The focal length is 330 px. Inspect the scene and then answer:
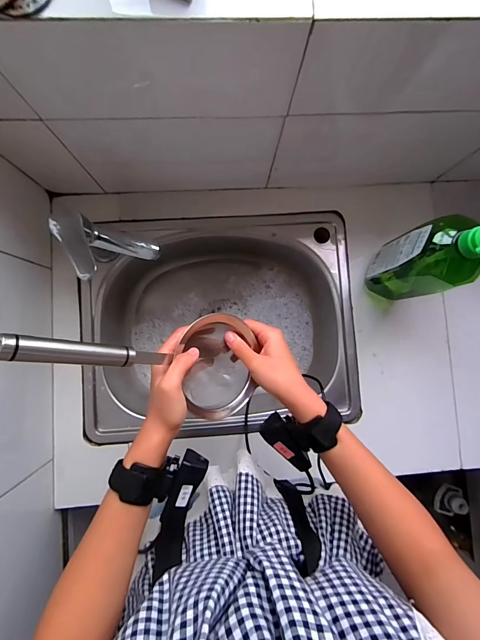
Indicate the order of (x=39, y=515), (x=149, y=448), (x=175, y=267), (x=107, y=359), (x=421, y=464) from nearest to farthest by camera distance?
(x=107, y=359), (x=149, y=448), (x=39, y=515), (x=421, y=464), (x=175, y=267)

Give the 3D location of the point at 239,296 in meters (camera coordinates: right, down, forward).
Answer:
(0.001, -0.056, 0.732)

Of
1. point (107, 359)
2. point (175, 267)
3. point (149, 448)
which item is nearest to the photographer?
point (107, 359)

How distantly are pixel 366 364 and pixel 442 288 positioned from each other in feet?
0.66

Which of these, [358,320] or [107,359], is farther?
[358,320]

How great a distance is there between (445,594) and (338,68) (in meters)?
0.74

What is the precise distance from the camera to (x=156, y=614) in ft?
0.84

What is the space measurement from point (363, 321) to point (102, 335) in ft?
1.57

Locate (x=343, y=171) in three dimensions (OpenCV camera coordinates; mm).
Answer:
(218, -313, 667)

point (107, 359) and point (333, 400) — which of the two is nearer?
point (107, 359)

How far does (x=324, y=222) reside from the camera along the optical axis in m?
0.61

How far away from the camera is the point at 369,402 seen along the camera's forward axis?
68.4 centimetres

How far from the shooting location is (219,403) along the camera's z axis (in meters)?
0.39

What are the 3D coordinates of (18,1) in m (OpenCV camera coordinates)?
(-0.176, -0.255, 0.253)

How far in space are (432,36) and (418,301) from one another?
1.387 ft

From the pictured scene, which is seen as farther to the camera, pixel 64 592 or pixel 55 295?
pixel 55 295

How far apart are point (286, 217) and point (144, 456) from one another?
468mm

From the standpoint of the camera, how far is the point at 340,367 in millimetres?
608

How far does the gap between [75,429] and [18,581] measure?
0.705ft

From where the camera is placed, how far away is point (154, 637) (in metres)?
0.24

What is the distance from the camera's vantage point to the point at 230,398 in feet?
1.30

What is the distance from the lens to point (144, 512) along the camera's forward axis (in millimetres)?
340

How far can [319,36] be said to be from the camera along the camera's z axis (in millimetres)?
542
